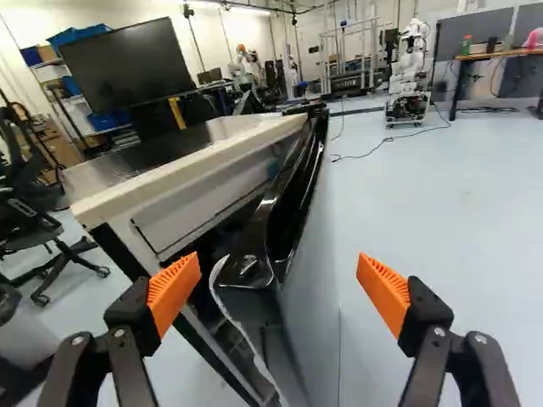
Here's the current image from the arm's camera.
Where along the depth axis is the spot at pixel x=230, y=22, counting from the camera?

6.10m

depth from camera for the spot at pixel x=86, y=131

3.40m

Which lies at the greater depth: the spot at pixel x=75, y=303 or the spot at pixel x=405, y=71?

the spot at pixel x=405, y=71

